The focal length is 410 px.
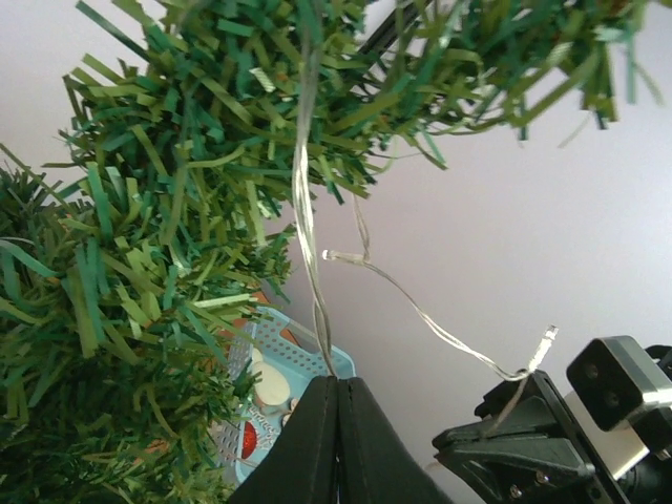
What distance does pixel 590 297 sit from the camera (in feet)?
2.13

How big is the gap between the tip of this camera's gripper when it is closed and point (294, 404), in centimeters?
60.0

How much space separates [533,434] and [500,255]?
1.647 ft

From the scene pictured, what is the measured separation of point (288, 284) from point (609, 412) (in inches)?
27.87

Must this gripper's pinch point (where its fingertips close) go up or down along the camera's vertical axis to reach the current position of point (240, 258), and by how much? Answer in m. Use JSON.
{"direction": "up", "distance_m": 0.033}

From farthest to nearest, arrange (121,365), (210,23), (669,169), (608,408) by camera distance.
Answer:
(669,169), (608,408), (121,365), (210,23)

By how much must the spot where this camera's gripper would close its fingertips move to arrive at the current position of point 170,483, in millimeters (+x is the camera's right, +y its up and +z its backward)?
(-54, -40, -37)

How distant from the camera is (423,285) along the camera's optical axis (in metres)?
0.77

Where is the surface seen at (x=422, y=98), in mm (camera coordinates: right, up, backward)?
(18, 31, -81)

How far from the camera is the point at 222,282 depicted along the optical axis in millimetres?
117

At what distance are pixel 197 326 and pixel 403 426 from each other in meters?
0.77

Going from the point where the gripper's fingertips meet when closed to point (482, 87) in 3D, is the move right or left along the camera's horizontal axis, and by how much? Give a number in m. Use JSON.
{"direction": "right", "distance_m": 0.028}

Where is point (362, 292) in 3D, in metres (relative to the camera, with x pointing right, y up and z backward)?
(0.060, -0.078, -0.818)

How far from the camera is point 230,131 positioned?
3.18 inches

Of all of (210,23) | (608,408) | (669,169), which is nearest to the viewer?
(210,23)

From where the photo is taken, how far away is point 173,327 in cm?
10.0

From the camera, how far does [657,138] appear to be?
0.60 m

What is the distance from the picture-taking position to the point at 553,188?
2.175 feet

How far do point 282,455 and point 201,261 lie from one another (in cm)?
5.8

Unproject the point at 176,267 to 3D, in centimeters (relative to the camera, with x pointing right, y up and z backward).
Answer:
(-3.7, -0.3, -9.6)

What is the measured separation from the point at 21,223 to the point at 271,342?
56.2cm

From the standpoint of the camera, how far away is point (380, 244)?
799mm

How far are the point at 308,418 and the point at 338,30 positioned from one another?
72 millimetres

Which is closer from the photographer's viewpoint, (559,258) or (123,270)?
(123,270)

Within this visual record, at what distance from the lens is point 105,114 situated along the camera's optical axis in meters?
0.08

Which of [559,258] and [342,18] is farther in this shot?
[559,258]

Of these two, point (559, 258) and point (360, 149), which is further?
point (559, 258)
